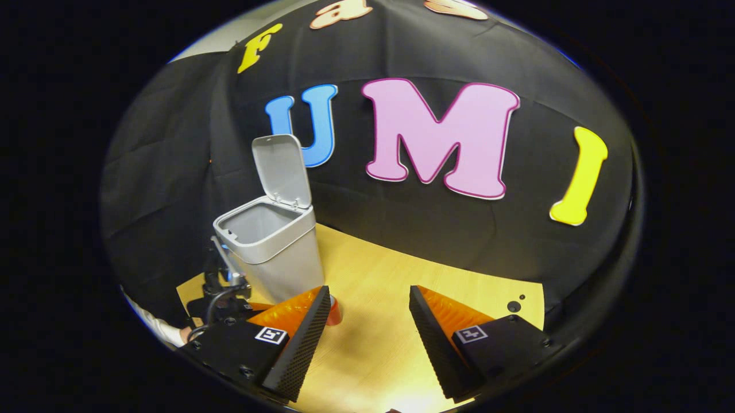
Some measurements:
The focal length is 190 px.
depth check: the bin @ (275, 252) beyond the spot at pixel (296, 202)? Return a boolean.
False
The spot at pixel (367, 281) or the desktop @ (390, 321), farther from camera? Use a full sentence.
Comparing the desktop @ (390, 321) and the spot at pixel (367, 281), the more distant object is the spot at pixel (367, 281).
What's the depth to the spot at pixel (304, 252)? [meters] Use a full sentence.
The z-distance from the camera to the spot at pixel (304, 252) is 0.400 meters.
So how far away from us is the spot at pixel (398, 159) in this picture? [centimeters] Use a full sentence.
The spot at pixel (398, 159) lies at roughly 42.3 centimeters from the camera.
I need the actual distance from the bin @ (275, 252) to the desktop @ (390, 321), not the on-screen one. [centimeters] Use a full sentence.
The 3D distance between the bin @ (275, 252) and the desktop @ (390, 321) comes to 34.3 centimeters.
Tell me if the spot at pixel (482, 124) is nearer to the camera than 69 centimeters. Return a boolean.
True
